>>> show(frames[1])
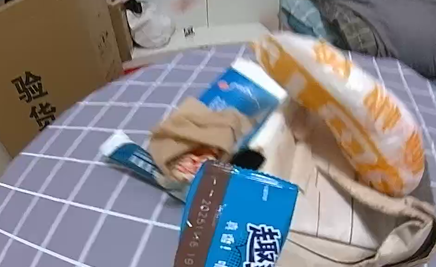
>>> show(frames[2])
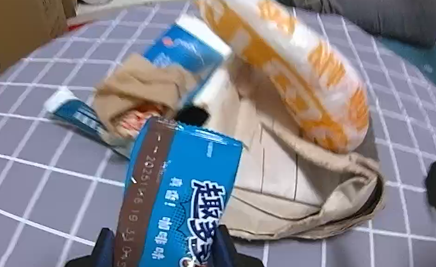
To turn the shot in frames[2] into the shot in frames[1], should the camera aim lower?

No.

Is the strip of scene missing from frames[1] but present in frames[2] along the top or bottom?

Bottom.

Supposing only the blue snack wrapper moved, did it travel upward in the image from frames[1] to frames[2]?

Yes.

